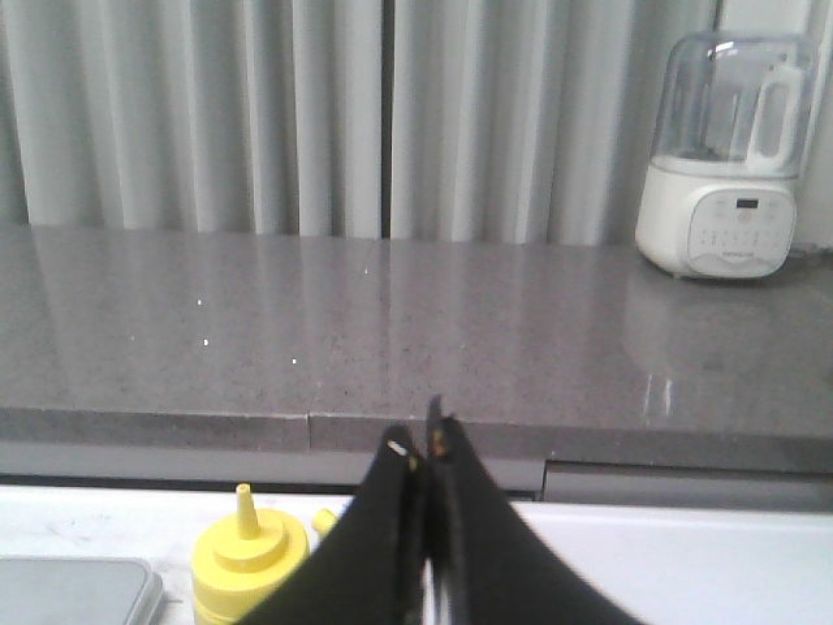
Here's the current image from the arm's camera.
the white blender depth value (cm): 92.5
